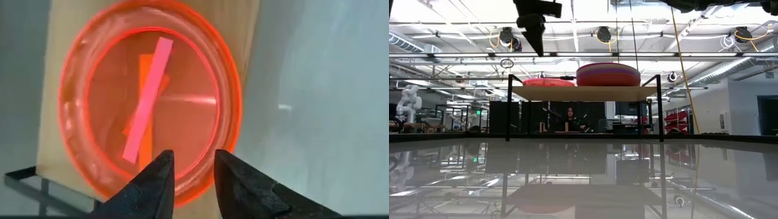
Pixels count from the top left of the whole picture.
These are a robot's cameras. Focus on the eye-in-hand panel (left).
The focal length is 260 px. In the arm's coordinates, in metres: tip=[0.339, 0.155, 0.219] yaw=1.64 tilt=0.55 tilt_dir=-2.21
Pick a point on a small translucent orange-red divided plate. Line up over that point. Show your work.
Small translucent orange-red divided plate: pixel (147, 100)
Where the gripper would land: (262, 134)
Error right in the picture ≈ -0.068 m
Error up in the picture ≈ 0.034 m
Picture right, in the arm's axes = (cos(yaw), sin(yaw)) = (cos(1.64), sin(1.64)) = (-0.069, 0.998)
Picture up, in the arm's axes = (-sin(yaw), cos(yaw)) = (-0.998, -0.069)
Move = error right × picture right + error up × picture up = -0.068 × (-0.069, 0.998) + 0.034 × (-0.998, -0.069) = (-0.029, -0.070) m
New position = tip + move = (0.339, 0.155) + (-0.029, -0.070) = (0.310, 0.085) m
Distance to move = √((-0.029)² + (-0.070)²) = 0.076 m
Lined up to begin with (within 0.02 m)? 0.076 ≥ 0.02, so no
